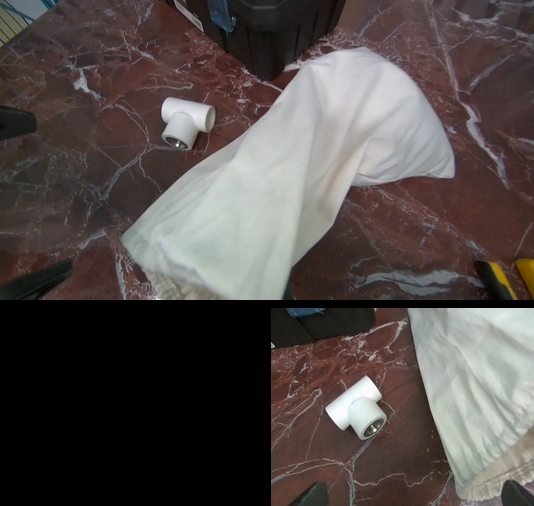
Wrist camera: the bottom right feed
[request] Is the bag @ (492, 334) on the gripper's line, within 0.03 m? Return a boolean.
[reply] False
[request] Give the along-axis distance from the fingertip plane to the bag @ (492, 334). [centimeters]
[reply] 6.4
